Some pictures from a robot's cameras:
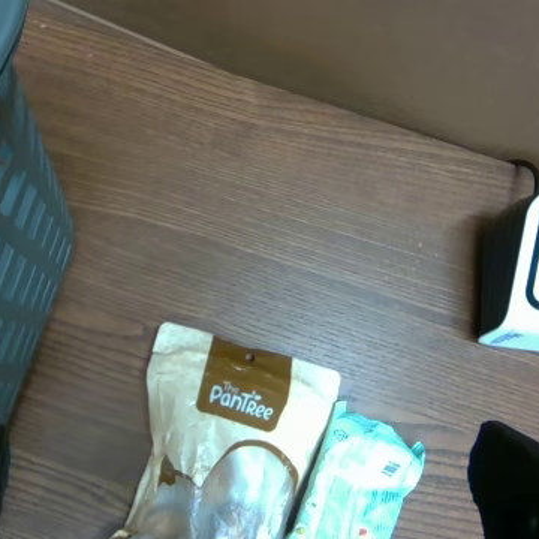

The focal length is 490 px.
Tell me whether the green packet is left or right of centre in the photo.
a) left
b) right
b
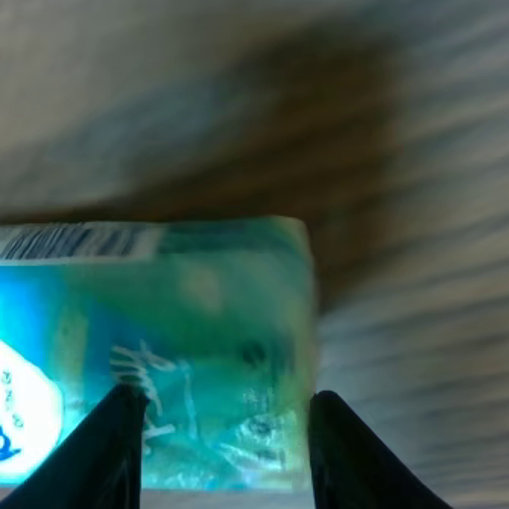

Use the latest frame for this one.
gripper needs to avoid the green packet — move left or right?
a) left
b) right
b
